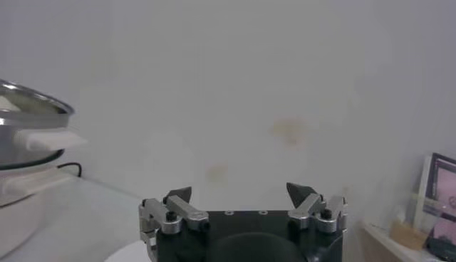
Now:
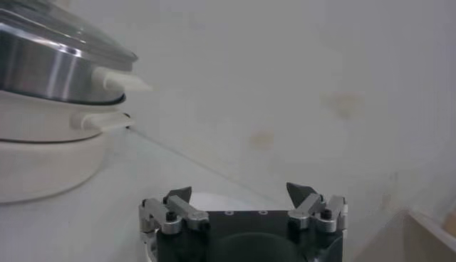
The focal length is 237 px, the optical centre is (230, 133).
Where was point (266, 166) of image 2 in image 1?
[223, 198]
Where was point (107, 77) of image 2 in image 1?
[31, 139]
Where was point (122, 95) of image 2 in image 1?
[59, 150]
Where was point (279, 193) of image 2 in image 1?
hidden
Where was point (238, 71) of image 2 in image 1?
[186, 109]
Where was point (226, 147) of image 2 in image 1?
[182, 184]
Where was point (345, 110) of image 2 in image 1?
[289, 136]
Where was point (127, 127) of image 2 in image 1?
[77, 176]
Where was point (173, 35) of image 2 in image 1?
[119, 80]
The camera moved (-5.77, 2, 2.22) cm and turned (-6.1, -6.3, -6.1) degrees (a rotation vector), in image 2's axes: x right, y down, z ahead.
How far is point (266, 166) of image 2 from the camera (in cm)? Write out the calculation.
Same point in image 1: (223, 198)
Lens distortion: small
Without the rotation = (223, 198) rotated by (6.1, 6.3, 6.1) degrees = (244, 172)
Shift in x = 244 - 266 = -22 px
Pixels from centre = 244 - 230 = 14 px
Depth = (focal length * move right - pixels from centre * move ahead) / shift = (237 * (-5.77) - 14 * 2.22) / (-22) = (-1367.49 - 31.08) / (-22) = -1398.57 / (-22) = 63.6 cm
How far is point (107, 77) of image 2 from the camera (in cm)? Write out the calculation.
Same point in image 1: (31, 139)
Lens distortion: small
Without the rotation = (31, 139) rotated by (6.1, 6.3, 6.1) degrees = (72, 96)
Shift in x = 72 - 107 = -35 px
Pixels from centre = 72 - 230 = -158 px
Depth = (focal length * move right - pixels from centre * move ahead) / shift = (237 * (-5.77) - (-158) * 2.22) / (-35) = (-1367.49 - (-350.76)) / (-35) = -1016.73 / (-35) = 29.0 cm
